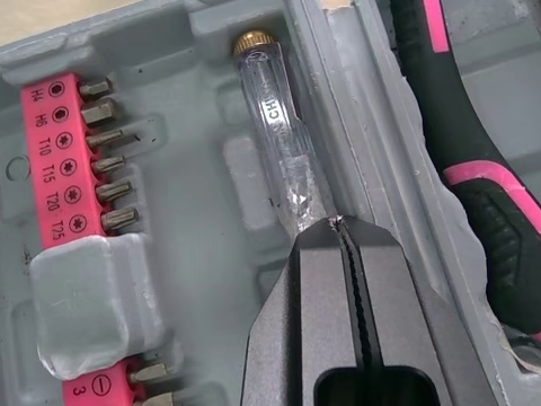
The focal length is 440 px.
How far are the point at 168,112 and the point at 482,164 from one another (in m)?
0.084

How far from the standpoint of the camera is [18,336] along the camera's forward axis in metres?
0.123

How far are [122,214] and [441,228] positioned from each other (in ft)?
0.257

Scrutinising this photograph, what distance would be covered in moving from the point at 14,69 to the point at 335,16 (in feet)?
0.288

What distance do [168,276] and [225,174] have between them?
0.100 feet

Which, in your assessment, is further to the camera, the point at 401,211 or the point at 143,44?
the point at 143,44

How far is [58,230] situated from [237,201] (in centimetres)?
4.6

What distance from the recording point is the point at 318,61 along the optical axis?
0.359ft

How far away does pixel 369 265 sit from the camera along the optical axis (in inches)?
3.05

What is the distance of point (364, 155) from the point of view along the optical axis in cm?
10.3

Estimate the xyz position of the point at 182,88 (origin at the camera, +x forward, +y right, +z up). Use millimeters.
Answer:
(126, -25, 32)

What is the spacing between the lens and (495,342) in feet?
0.310

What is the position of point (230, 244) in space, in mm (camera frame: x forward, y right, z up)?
(116, -10, -11)

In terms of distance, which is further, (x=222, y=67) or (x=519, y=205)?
(x=222, y=67)

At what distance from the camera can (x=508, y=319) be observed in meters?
0.096

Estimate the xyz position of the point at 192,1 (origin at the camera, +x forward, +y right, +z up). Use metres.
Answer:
(0.117, -0.021, 0.053)

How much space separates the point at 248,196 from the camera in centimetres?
11.4

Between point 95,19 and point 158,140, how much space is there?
0.118ft

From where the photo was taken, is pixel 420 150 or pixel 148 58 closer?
pixel 420 150

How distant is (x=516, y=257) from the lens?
0.095m

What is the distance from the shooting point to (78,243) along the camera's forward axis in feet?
0.364
